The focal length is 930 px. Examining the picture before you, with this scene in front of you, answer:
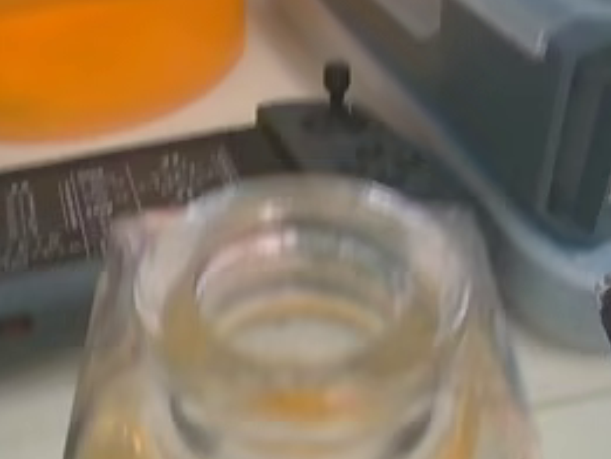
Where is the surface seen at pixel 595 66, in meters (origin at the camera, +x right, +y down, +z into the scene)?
(0.067, -0.038, 0.224)

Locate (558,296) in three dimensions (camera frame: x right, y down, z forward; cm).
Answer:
(6.5, 1.7, 24.8)

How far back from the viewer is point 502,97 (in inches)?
9.66

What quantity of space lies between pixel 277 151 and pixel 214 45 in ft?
0.29

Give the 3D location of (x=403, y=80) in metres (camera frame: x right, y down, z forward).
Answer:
(0.030, -0.046, 0.293)

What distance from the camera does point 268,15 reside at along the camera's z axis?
0.40 meters

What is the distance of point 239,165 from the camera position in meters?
0.28

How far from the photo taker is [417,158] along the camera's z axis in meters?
0.27

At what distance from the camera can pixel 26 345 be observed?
0.767ft

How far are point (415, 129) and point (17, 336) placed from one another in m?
0.14

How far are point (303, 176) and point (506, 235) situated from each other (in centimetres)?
6.0

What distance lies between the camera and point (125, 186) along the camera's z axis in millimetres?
277

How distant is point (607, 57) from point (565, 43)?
0.035ft

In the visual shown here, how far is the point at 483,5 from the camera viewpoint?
24.3 centimetres

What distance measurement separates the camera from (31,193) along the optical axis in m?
0.28

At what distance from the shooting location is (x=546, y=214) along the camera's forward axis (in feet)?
0.80
